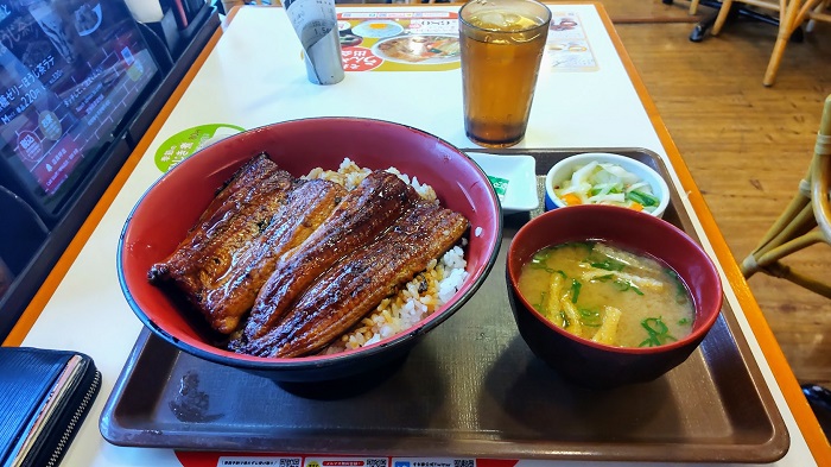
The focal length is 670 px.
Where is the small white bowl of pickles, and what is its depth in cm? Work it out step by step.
Position in the image: (606, 183)
Edges: (545, 177), (668, 189)
Size in pixels = √((668 - 545)² + (189 - 177)²) = 124 px
Real size ≈ 8.3 cm
Distance = focal length × real size / size in pixels = 670 × 8.3 / 124 = 44.8 cm
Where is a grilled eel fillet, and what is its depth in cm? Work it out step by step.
Position in the image: (361, 282)
Edges: (261, 355), (456, 213)
Size in pixels = √((456 - 261)² + (355 - 213)²) = 241 px
Real size ≈ 12.5 cm
Distance = focal length × real size / size in pixels = 670 × 12.5 / 241 = 34.8 cm
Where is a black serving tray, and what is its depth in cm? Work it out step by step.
Position in the image: (465, 396)
Edges: (105, 410), (765, 386)
Size in pixels = √((765 - 105)² + (410 - 386)²) = 660 px
Real size ≈ 33.3 cm
Distance = focal length × real size / size in pixels = 670 × 33.3 / 660 = 33.8 cm
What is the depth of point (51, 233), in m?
0.437
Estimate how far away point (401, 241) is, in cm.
36.8
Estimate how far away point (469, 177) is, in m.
0.375
